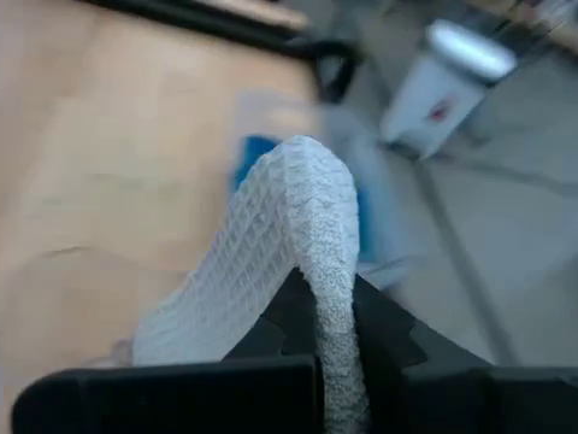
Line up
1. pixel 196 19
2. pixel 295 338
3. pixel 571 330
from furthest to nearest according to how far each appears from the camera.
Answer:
pixel 571 330, pixel 196 19, pixel 295 338

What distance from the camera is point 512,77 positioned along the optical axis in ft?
12.432

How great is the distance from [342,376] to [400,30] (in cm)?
407.3

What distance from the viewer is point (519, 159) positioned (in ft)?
8.794

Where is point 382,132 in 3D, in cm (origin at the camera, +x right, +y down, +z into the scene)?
(53.6, -48.7, 223.6)

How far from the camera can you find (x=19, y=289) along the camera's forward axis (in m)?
0.267

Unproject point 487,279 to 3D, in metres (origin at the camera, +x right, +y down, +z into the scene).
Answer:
(0.899, 0.281, 1.749)

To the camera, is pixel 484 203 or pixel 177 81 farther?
pixel 484 203

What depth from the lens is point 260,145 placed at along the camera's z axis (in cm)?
38.9

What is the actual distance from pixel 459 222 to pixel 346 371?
2.075 metres

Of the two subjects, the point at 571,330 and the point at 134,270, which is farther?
the point at 571,330

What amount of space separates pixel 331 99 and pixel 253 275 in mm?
473

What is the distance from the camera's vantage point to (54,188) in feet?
1.077

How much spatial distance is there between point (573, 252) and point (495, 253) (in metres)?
0.633

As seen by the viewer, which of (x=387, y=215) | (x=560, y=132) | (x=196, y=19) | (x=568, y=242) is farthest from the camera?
(x=560, y=132)

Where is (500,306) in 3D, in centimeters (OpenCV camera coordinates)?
(91.3, 38.7, 166.0)

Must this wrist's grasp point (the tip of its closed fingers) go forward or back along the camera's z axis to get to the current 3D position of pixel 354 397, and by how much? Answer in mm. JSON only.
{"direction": "back", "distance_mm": 37}

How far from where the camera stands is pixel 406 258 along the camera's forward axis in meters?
0.297

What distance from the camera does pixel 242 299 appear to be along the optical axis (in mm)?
138

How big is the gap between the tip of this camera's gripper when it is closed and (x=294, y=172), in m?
0.037

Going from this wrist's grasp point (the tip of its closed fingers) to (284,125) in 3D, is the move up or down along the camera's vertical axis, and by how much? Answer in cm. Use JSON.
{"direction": "up", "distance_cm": 11.5}

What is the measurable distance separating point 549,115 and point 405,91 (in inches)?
89.41

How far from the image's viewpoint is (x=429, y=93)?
1.942m

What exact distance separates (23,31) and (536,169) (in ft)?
9.844

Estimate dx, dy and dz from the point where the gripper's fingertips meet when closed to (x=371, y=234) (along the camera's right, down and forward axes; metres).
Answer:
(0.062, -0.004, 0.239)

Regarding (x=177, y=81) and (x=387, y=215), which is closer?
(x=387, y=215)

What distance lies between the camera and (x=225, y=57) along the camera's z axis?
56.7 centimetres
